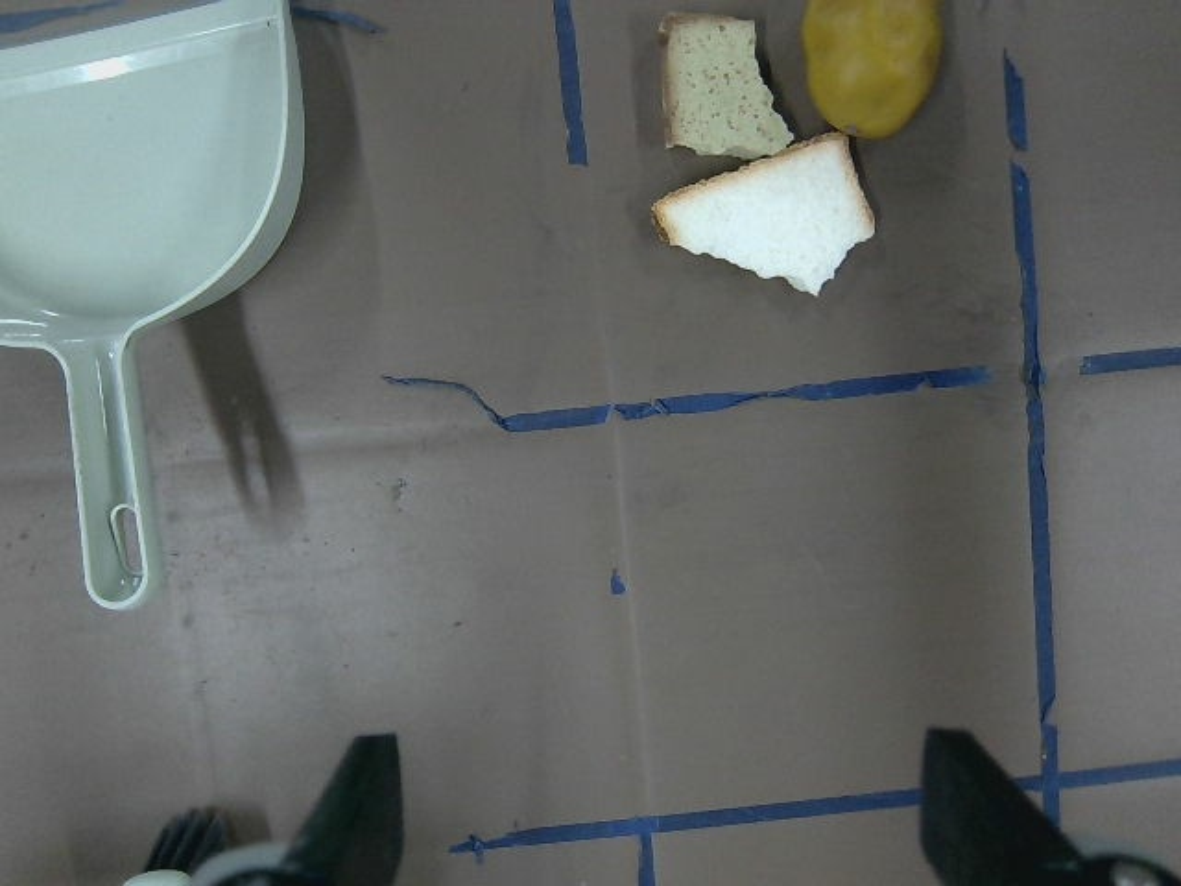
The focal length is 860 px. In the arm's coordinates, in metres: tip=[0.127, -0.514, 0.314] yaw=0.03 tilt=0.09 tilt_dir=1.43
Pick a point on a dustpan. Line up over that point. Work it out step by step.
Dustpan: at (154, 130)
Where the gripper would land: (610, 531)
Offset right in the picture ≈ -0.236 m
Offset up in the picture ≈ 0.221 m
Picture right, in the arm's axes = (cos(yaw), sin(yaw)) = (cos(0.03), sin(0.03)) = (1.000, 0.030)
Picture up, in the arm's axes = (-sin(yaw), cos(yaw)) = (-0.030, 1.000)
Move = offset right × picture right + offset up × picture up = -0.236 × (1.000, 0.030) + 0.221 × (-0.030, 1.000) = (-0.243, 0.214) m
New position = tip + move = (0.127, -0.514) + (-0.243, 0.214) = (-0.116, -0.300) m
Distance to move = √((-0.243)² + 0.214²) = 0.324 m
Lined up before moving (within 0.02 m)? 0.324 ≥ 0.02, so no
